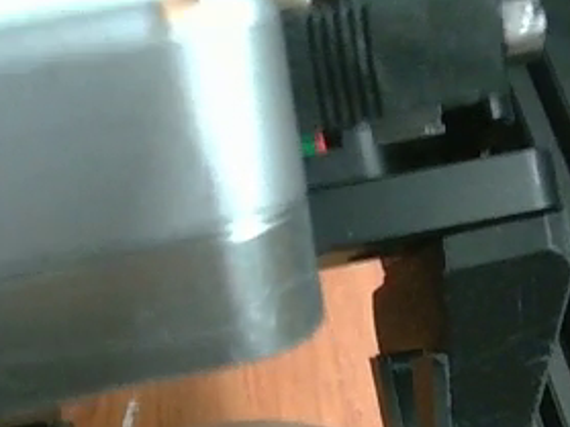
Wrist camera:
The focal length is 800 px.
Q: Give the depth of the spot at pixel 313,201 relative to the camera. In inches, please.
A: 4.3 in
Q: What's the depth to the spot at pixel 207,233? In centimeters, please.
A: 5.0 cm
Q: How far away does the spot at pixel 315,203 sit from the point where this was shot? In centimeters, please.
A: 11.0 cm
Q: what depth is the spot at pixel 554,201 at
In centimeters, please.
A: 11.2 cm
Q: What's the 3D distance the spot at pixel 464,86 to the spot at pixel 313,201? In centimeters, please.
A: 5.1 cm
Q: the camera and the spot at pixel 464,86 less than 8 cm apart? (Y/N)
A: Y
